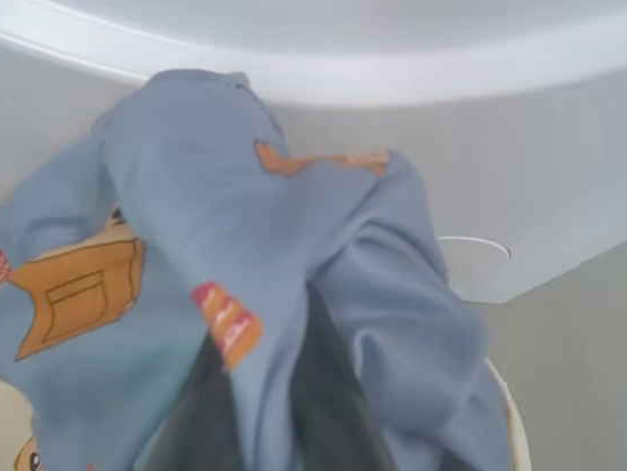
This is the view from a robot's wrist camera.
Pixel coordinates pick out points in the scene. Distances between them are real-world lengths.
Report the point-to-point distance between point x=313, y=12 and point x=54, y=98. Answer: ~104mm
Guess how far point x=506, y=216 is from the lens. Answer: ~330mm
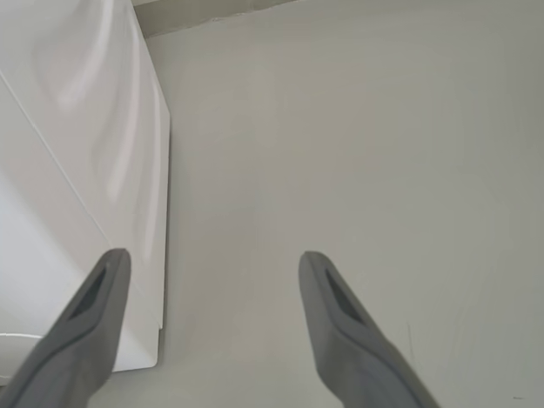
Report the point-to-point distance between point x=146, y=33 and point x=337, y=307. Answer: ~920mm
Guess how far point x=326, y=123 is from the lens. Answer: ~627mm
